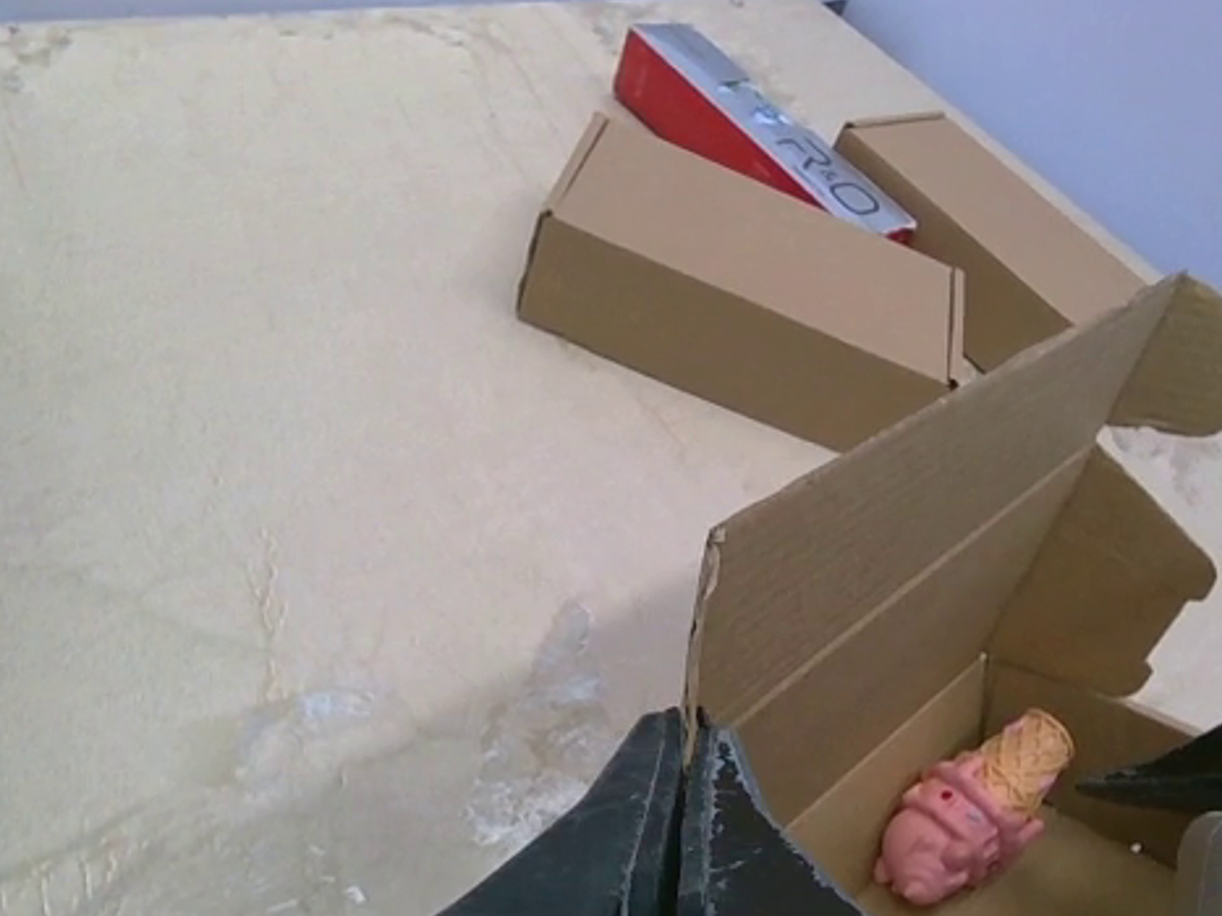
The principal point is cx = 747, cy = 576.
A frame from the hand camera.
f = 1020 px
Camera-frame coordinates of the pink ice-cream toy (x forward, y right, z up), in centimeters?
(30.5, 6.6, -7.4)
